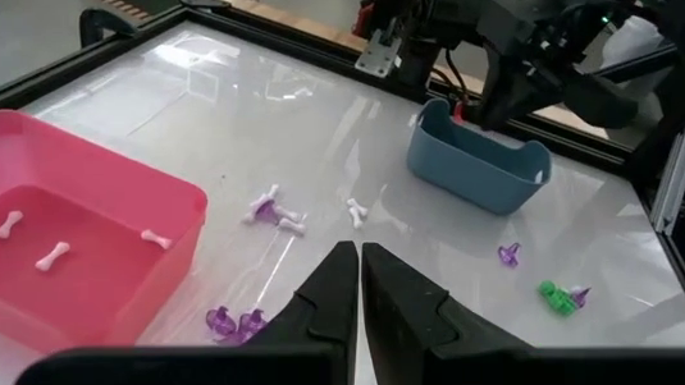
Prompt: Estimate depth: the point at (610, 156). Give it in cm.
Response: That's 63.5 cm.

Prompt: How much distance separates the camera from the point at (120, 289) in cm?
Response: It's about 29.0 cm away.

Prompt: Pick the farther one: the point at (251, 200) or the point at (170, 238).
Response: Probably the point at (251, 200).

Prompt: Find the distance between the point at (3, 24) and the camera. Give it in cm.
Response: 201.7 cm from the camera.

